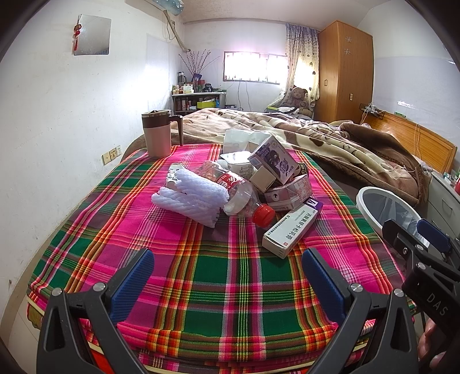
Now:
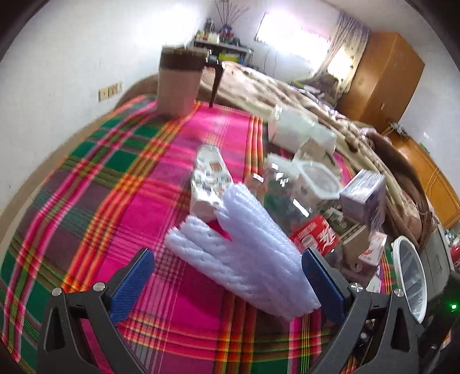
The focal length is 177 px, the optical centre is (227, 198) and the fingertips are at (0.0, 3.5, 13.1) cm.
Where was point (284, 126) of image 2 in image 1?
[229, 141]
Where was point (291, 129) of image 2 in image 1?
[234, 141]
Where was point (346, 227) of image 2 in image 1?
[253, 173]
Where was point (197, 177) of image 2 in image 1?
[169, 175]
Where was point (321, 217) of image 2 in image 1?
[229, 172]
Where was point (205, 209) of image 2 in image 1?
[171, 184]
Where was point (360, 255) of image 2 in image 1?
[276, 188]
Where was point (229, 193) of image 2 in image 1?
[178, 172]
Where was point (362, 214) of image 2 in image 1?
[259, 160]
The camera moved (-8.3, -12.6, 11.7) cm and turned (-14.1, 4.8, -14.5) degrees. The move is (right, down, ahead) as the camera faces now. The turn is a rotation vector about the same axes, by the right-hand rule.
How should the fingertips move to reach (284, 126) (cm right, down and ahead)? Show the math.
Match in image 1: (229, 141)
Lens distortion: too large to triangulate
Depth by eye ≈ 28.5 cm
Right of the camera ≈ 10.1 cm
Down from the camera ≈ -12.7 cm
Offset = (right, down, depth) - fingertips = (10.1, -12.7, 28.5) - (0.0, 3.5, 13.1) = (10.1, -16.2, 15.4) cm
If I closed now, would that point be between the fingertips? no
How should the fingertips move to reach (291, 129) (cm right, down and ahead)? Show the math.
Match in image 1: (234, 141)
Lens distortion: too large to triangulate
Depth by eye ≈ 28.7 cm
Right of the camera ≈ 11.6 cm
Down from the camera ≈ -12.3 cm
Offset = (right, down, depth) - fingertips = (11.6, -12.3, 28.7) - (0.0, 3.5, 13.1) = (11.6, -15.8, 15.6) cm
If I closed now, would that point be between the fingertips? no
